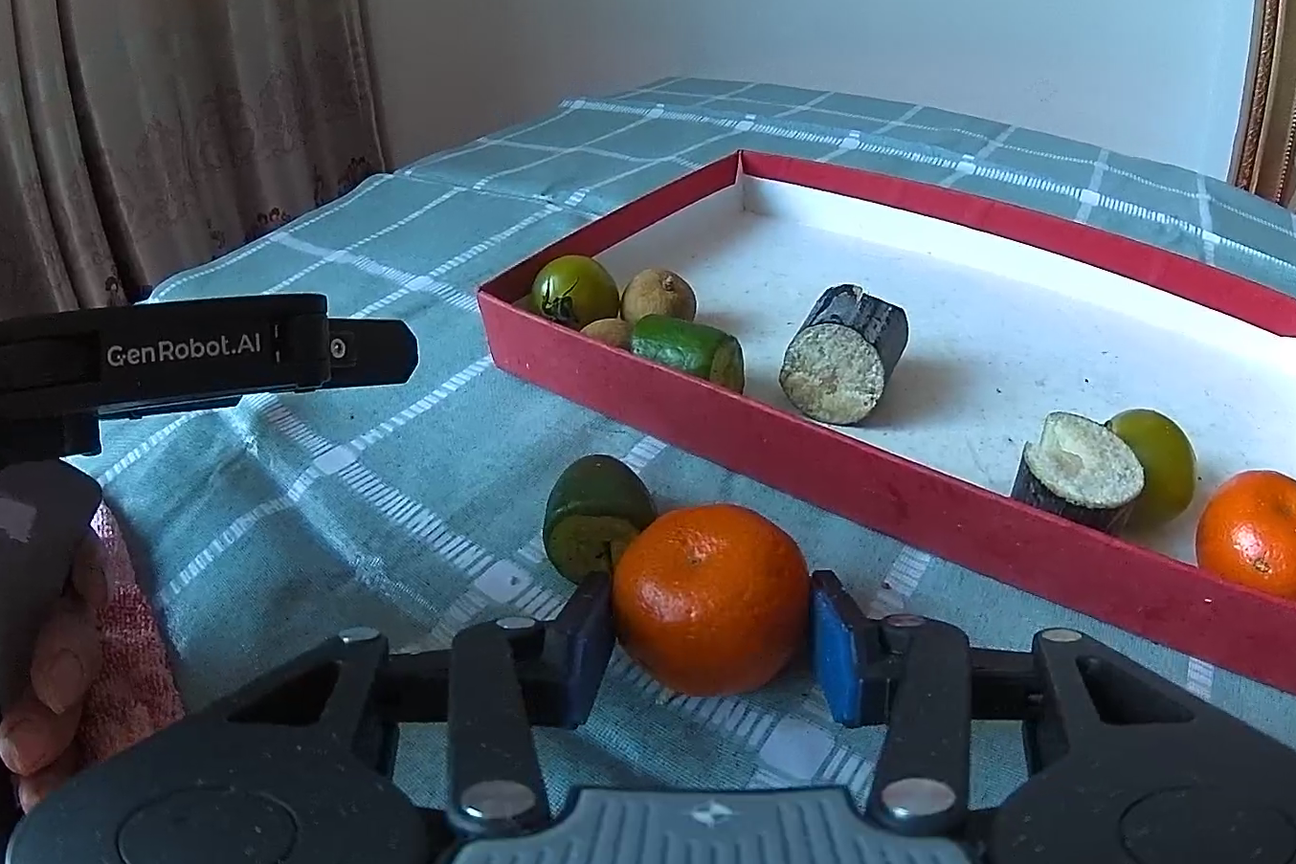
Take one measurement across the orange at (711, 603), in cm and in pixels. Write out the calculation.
Physical span ≈ 3.7 cm
Endpoints: (711, 504), (711, 695)
Span in pixels = 695 − 504 = 191 px
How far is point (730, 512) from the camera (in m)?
0.139
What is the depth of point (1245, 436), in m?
0.221
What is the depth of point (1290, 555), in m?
0.140
